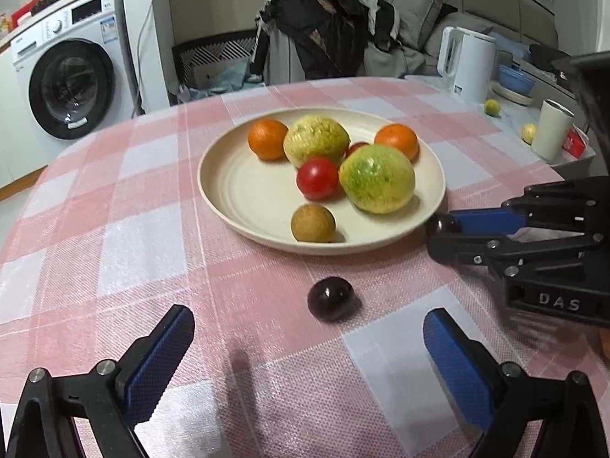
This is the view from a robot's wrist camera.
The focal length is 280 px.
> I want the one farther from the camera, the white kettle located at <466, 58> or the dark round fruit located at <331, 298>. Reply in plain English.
Out of the white kettle located at <466, 58> and the dark round fruit located at <331, 298>, the one further from the camera is the white kettle.
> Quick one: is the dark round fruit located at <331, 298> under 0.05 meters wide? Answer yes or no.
yes
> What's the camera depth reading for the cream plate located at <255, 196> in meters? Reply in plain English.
The cream plate located at <255, 196> lies at roughly 0.22 meters from the camera.
